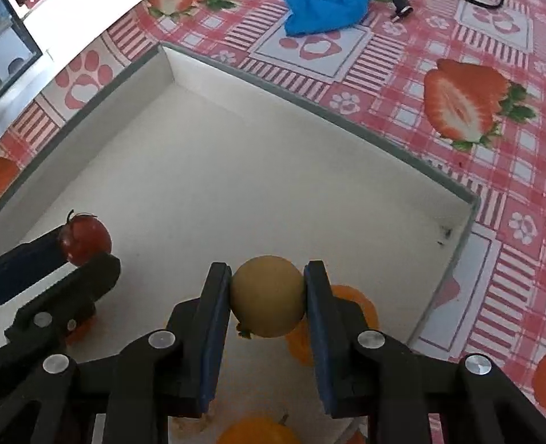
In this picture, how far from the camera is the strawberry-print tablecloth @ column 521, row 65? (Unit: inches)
8.0 in

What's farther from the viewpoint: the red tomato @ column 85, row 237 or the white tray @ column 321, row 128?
the white tray

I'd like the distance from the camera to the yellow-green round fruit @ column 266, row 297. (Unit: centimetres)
10.9 cm

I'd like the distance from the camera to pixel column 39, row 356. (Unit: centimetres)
9.1 cm

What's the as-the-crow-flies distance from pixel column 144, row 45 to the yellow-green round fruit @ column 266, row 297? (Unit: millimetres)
225 mm

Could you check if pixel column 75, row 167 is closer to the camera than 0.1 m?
no

